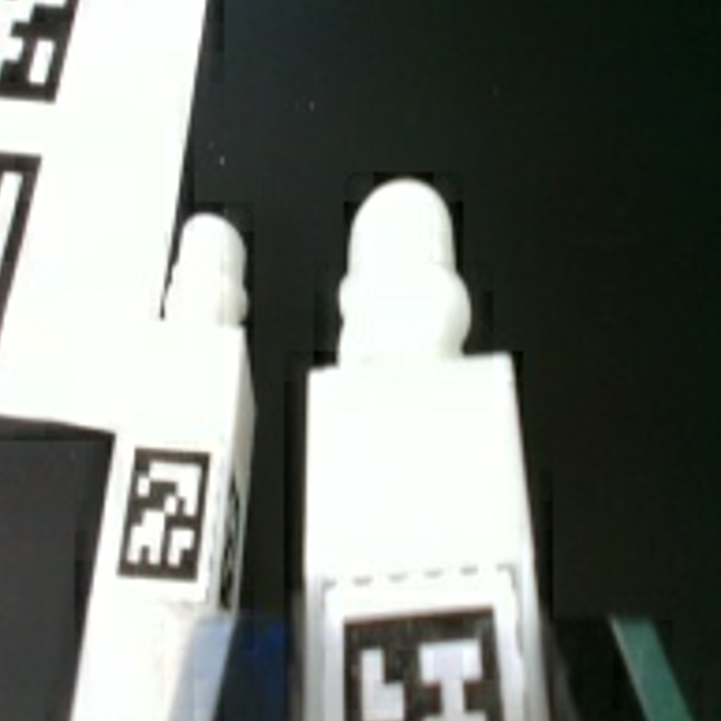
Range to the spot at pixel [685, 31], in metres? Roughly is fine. Maybe 0.25 m.
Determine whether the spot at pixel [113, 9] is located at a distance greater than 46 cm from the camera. no
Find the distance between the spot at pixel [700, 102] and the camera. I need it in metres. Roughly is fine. 0.24 m or so.
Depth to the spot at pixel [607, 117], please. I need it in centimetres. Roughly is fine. Close to 23 cm.
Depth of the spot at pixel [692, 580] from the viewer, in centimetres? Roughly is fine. It's about 18 cm away.
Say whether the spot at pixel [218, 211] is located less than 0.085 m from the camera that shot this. no
